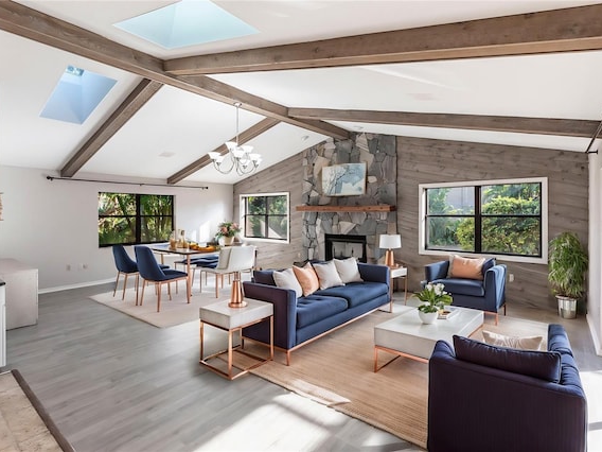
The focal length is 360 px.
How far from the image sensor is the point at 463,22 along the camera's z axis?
236 cm

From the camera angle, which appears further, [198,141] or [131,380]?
[198,141]

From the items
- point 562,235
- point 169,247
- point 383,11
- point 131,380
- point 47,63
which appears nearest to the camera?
point 383,11

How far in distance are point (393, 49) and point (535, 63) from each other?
41.6 inches

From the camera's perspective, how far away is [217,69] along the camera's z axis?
12.2 ft

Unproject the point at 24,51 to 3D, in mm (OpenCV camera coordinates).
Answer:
(-2682, -1695, 3528)

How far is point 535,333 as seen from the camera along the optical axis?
14.6 ft

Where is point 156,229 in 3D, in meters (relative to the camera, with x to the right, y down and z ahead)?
(-3.39, 0.09, 8.52)

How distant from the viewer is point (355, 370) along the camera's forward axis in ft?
11.0

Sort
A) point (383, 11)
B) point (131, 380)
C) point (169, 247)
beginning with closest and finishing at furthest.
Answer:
point (383, 11) < point (131, 380) < point (169, 247)

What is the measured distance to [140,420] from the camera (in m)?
2.56

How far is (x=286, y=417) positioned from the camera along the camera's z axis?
8.57ft

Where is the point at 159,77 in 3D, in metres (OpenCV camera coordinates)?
(-1.60, -1.67, 4.10)

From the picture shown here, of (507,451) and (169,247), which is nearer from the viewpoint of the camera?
(507,451)

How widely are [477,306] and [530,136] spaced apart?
7.81 ft

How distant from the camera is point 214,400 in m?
2.83

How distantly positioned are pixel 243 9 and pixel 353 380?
304 centimetres

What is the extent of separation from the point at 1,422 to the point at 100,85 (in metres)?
4.12

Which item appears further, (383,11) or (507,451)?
(383,11)

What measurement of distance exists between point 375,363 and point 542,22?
9.27 ft

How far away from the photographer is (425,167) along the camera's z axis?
6659mm

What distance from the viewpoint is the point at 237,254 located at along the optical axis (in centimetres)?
604

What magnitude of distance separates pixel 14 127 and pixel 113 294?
2940mm
